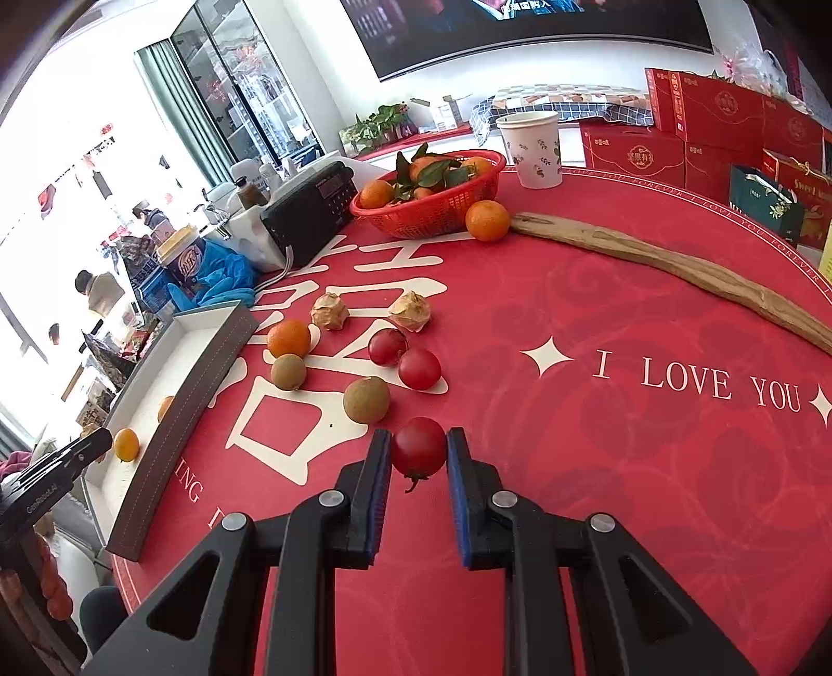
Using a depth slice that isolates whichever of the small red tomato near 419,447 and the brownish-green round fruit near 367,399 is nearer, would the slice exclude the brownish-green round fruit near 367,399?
yes
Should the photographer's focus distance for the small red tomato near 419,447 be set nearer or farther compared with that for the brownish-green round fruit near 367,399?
nearer
